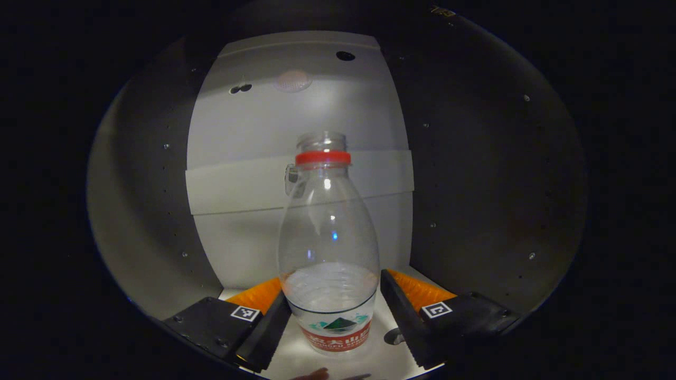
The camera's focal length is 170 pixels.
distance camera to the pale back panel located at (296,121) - 8.4 inches
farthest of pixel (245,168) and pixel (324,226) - pixel (245,168)
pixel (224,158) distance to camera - 7.7 inches
